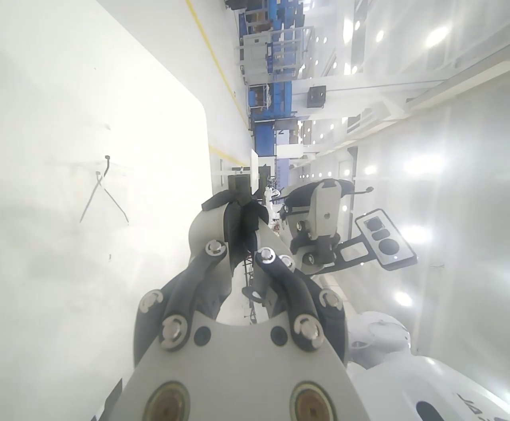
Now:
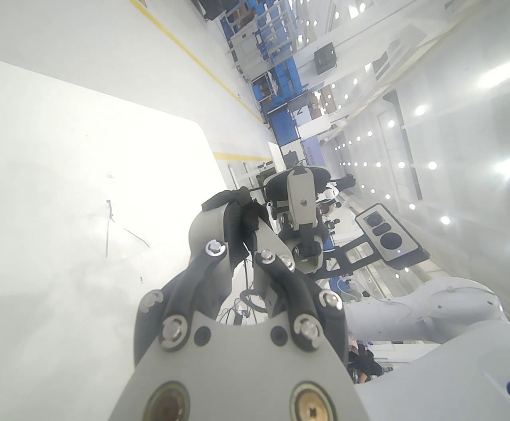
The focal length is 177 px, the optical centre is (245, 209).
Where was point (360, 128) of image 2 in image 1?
[324, 167]
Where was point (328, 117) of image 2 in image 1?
[303, 147]
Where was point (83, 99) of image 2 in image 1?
[102, 25]
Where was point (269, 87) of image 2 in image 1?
[263, 99]
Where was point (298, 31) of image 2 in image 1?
[303, 63]
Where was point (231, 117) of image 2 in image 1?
[221, 110]
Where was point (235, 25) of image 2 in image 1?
[251, 27]
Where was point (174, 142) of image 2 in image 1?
[178, 116]
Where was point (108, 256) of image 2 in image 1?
[82, 220]
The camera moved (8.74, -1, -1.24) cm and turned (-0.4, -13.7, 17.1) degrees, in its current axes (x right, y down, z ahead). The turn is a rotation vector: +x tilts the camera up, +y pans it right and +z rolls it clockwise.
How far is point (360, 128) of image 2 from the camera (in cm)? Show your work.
Same point in image 1: (324, 167)
Lens distortion: small
Without the rotation = (324, 167) rotated by (0.4, 13.7, -17.1) degrees = (362, 128)
Parallax in x = 362 - 360 = 2 px, too small to triangulate
Depth ≈ 617.4 cm
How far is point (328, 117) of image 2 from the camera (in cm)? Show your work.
Same point in image 1: (303, 147)
Lens distortion: small
Without the rotation = (303, 147) rotated by (0.4, 13.7, -17.1) degrees = (330, 117)
Parallax in x = 330 - 328 = 2 px, too small to triangulate
Depth ≈ 616.5 cm
